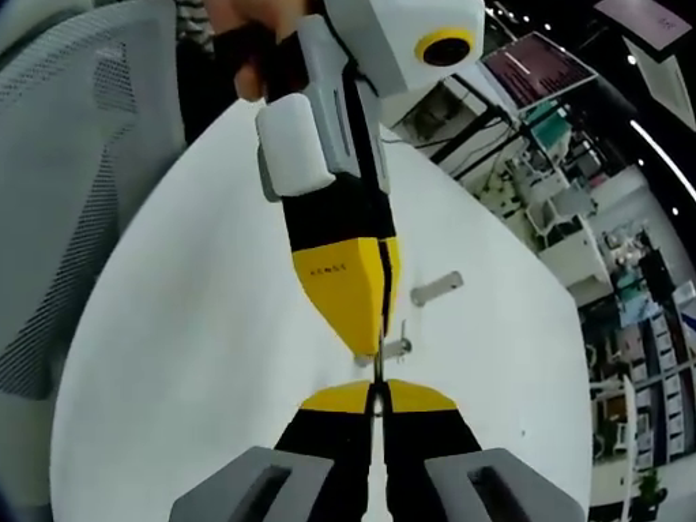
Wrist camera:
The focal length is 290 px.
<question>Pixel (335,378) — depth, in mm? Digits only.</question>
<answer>242</answer>
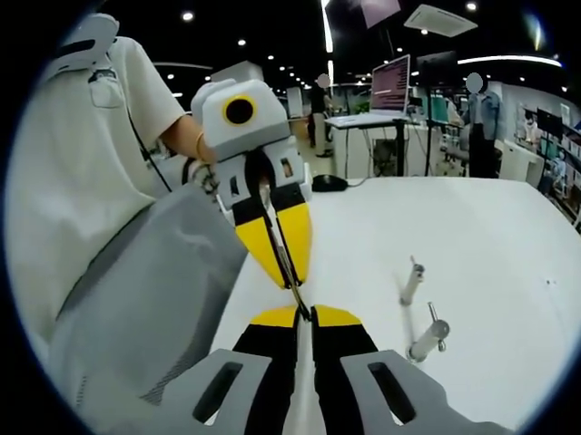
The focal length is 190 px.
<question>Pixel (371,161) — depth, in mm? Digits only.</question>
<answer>1868</answer>
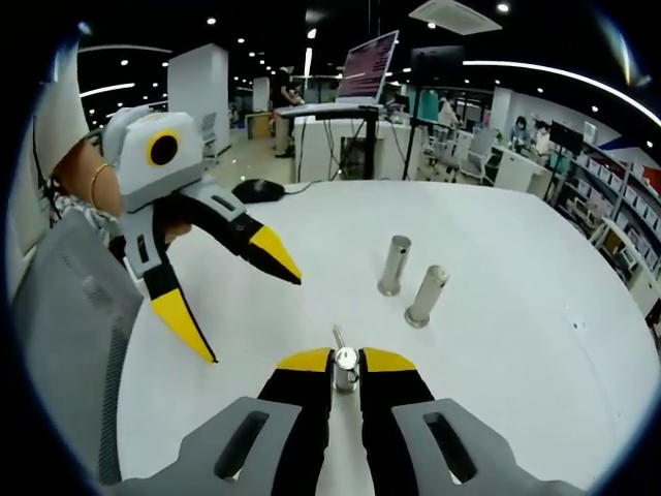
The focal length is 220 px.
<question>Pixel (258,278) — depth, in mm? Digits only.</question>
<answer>237</answer>
